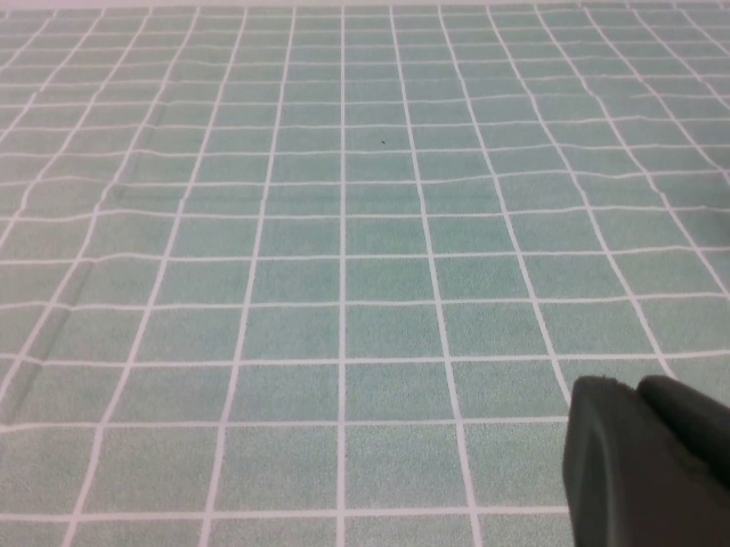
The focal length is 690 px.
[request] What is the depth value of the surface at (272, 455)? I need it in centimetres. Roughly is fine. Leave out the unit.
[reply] 28
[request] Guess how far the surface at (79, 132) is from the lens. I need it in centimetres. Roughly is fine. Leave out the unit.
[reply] 50
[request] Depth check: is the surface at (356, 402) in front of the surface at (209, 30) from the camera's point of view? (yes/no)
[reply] Yes.
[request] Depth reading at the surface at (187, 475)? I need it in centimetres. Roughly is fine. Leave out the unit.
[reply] 27
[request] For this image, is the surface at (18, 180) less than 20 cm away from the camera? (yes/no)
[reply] No.
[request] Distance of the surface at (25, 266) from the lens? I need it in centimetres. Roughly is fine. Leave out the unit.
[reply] 38
